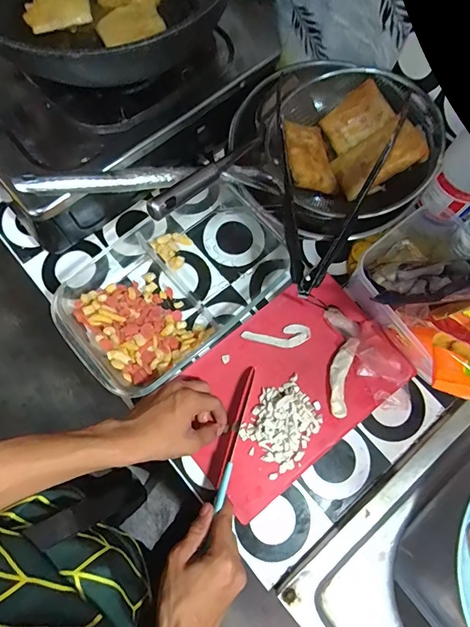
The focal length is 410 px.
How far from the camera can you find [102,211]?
0.524 meters

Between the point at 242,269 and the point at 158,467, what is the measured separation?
0.904 meters

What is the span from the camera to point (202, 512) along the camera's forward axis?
425mm

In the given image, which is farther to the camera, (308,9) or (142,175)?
(308,9)

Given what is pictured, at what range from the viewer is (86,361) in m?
0.465

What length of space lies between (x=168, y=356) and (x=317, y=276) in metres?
0.199

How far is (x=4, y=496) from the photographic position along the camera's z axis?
327mm

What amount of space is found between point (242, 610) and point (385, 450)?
0.924m

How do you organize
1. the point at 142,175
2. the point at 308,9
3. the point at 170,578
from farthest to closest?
the point at 308,9
the point at 142,175
the point at 170,578

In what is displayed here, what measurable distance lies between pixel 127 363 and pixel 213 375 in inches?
4.17

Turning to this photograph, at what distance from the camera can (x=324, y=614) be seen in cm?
43.2

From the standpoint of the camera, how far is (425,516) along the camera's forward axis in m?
0.536

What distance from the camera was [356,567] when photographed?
17.56 inches

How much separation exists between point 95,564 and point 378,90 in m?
0.616

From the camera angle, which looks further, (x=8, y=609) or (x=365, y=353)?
(x=365, y=353)

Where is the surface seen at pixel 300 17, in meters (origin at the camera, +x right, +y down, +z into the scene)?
(0.093, -0.421, 0.577)

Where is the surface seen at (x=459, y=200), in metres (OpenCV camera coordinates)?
(0.265, -0.134, 0.481)

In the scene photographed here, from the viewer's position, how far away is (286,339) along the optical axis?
516 mm

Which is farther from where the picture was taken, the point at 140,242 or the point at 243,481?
the point at 140,242

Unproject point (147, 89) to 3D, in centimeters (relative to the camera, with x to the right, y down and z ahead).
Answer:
(-10.7, -27.4, 49.6)

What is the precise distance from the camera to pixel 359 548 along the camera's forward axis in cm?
45.2

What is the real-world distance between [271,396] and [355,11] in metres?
0.492

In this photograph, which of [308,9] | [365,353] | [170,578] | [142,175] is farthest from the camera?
[308,9]
